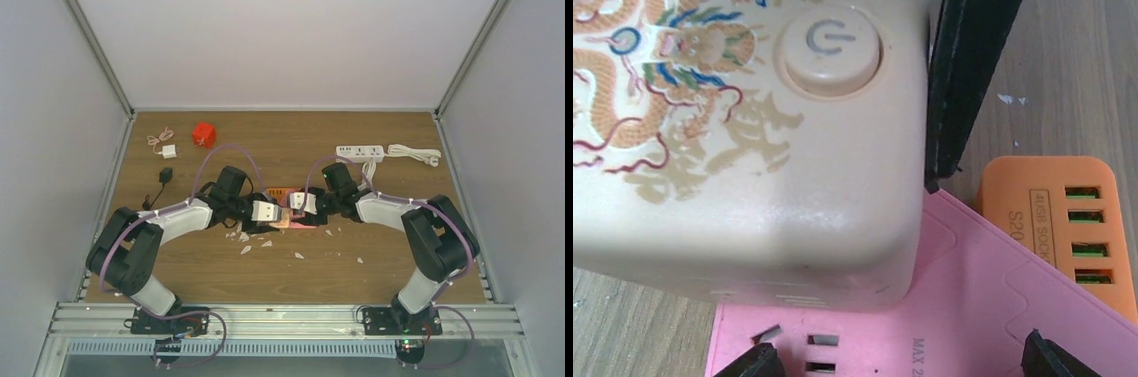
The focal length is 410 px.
Could you tell me the side and height adjustment to line the gripper up with the plate at x=984, y=319? Roughly is fine. right 2 cm and up 1 cm
